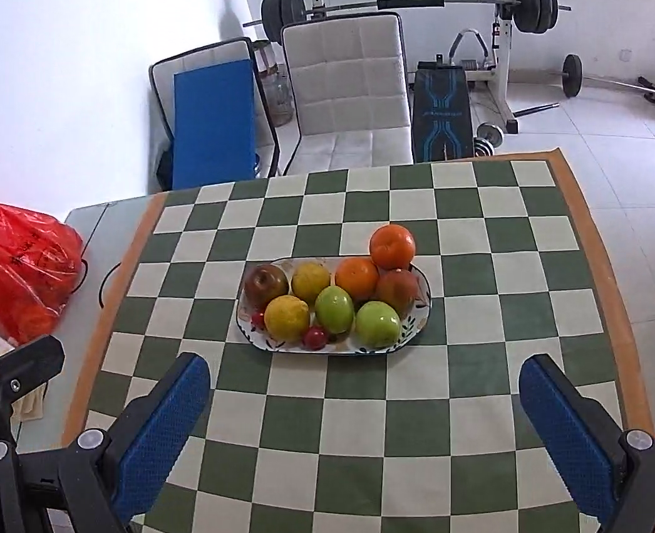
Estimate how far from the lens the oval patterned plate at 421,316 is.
Approximately 491 mm

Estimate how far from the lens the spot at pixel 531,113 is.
Approximately 1867 mm

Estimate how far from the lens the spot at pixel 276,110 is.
Approximately 2185 mm

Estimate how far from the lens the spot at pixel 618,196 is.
Approximately 1406 mm

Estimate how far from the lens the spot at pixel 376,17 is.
Approximately 999 mm

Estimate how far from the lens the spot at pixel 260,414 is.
Approximately 476 mm

